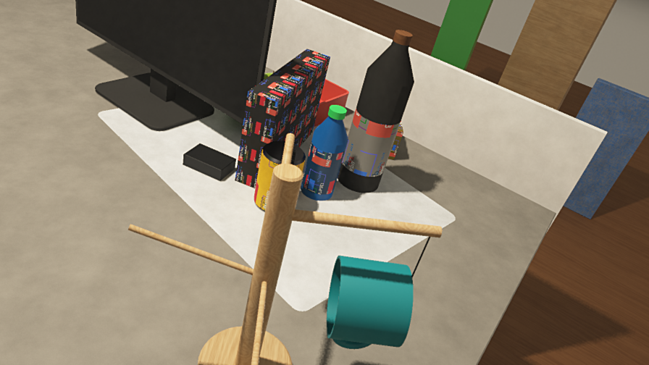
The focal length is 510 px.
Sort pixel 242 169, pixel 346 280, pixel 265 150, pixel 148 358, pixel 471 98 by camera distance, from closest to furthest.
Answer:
pixel 346 280, pixel 148 358, pixel 265 150, pixel 242 169, pixel 471 98

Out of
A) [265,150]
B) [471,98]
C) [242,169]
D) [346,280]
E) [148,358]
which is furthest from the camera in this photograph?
[471,98]

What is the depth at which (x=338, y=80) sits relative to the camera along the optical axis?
1585mm

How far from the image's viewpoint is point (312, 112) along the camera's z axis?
3.596 feet

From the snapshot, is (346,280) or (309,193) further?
(309,193)

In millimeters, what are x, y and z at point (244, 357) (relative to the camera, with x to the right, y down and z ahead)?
(-94, 204, 596)

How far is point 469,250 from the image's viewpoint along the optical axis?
932 mm

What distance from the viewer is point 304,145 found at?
111.0 cm

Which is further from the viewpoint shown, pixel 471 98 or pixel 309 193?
pixel 471 98

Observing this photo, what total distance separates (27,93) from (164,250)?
0.53 meters

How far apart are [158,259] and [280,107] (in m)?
0.32

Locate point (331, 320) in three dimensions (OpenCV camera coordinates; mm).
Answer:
(8, 157, 581)

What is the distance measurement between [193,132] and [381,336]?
26.54 inches

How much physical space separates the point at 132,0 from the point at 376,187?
62.8 cm

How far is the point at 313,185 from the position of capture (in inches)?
36.93

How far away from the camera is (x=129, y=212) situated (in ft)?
2.67

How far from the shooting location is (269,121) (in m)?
0.86

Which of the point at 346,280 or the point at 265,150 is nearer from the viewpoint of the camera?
the point at 346,280

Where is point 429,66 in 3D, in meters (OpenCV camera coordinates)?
(0.290, -0.318, 1.403)

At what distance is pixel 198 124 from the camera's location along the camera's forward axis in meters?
1.09

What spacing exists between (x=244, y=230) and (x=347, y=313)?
14.39 inches

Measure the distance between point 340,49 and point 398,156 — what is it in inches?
20.64

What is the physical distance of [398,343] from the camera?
534 mm
